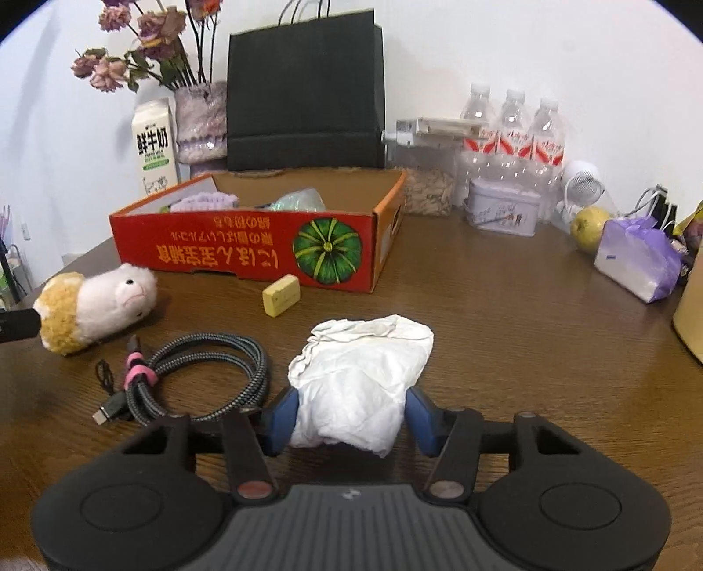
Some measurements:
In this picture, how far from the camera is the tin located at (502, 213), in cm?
41.3 centimeters.
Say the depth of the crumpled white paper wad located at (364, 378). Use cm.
13.3 centimeters.
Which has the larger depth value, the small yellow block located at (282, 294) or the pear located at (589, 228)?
The pear.
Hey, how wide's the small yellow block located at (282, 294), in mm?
24 millimeters.
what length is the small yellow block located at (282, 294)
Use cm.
3.4 centimeters.
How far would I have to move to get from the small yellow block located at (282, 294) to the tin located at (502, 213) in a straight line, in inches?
13.4 inches.
